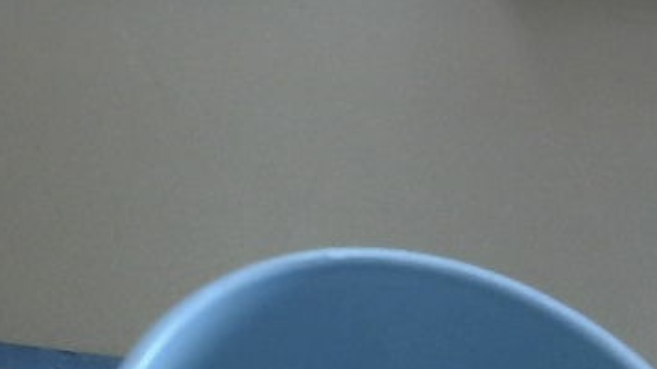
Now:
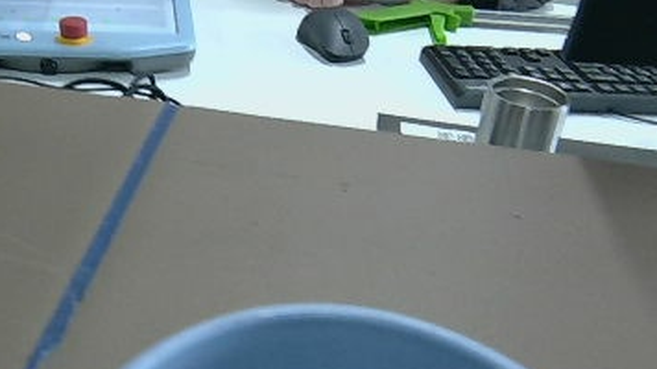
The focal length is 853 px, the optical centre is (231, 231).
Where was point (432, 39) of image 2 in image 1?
out of view
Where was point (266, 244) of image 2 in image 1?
out of view
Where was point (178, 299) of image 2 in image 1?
[24, 28]
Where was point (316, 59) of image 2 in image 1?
out of view
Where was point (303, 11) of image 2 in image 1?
out of view
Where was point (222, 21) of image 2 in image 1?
out of view
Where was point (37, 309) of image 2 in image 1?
out of view
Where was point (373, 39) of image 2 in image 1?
out of view
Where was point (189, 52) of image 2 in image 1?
out of view
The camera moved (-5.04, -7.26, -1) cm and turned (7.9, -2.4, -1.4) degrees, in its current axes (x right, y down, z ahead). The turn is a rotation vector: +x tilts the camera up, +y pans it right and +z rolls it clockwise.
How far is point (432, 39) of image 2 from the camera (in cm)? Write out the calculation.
Match in image 1: out of view, so can't triangulate
Depth: about 102.0 cm
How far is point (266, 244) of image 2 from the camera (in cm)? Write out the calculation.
Match in image 1: out of view, so can't triangulate
Depth: about 45.4 cm
